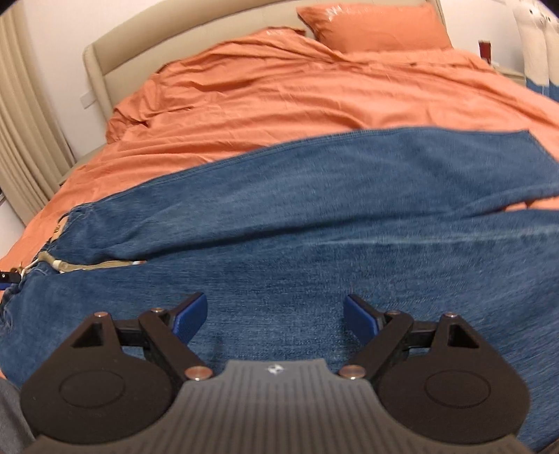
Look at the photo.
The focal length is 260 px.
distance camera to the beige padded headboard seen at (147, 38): 89.0 cm
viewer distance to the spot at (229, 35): 91.2 cm
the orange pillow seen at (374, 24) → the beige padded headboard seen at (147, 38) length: 105.8 cm
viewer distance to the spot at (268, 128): 42.6 cm
